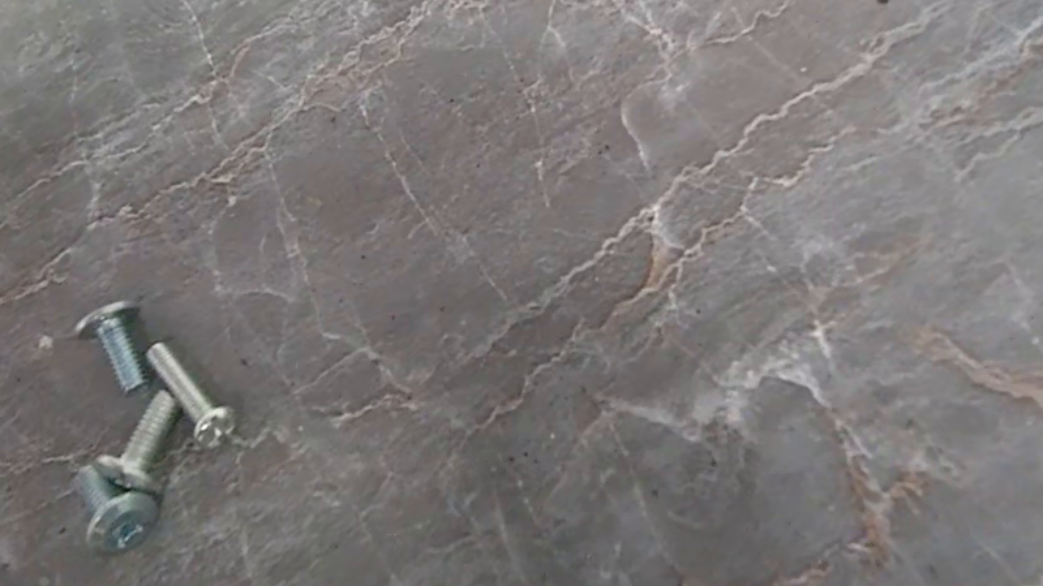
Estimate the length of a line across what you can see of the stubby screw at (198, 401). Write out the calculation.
True span: about 2.2 cm
Opposite edges: (162, 342), (222, 440)
Apparent span = sqrt((222 - 162)^2 + (440 - 342)^2) = 115 px
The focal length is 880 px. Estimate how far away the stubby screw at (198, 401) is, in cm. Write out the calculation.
Distance from the camera = focal length * true span / apparent span = 880 * 2.2 / 115 = 16.8 cm
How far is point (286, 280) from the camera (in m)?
0.166
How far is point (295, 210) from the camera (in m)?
0.171
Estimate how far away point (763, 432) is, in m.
0.137
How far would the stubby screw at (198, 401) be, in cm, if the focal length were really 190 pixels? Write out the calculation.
Distance from the camera = focal length * true span / apparent span = 190 * 2.2 / 115 = 3.6 cm
